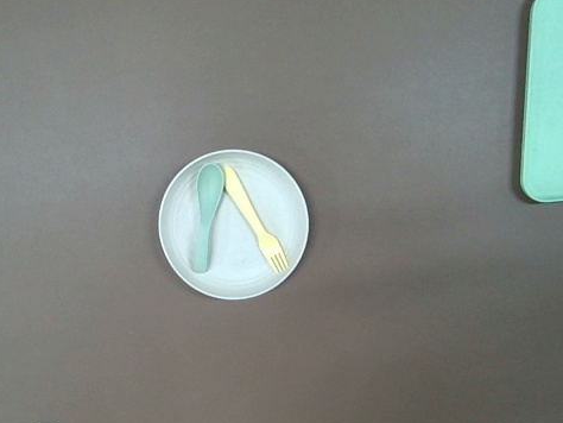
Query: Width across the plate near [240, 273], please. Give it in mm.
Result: 202
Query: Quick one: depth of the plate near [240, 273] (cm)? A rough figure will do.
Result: 65
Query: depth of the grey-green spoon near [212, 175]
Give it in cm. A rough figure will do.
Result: 61
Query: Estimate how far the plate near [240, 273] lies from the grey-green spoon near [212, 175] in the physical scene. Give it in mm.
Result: 140
